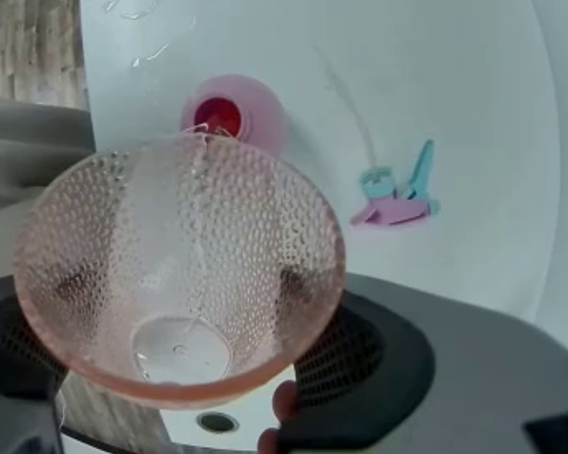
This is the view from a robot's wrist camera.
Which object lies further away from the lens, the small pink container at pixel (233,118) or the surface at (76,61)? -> Comparing how far the small pink container at pixel (233,118) and the surface at (76,61) are from the camera, the farther is the surface at (76,61).
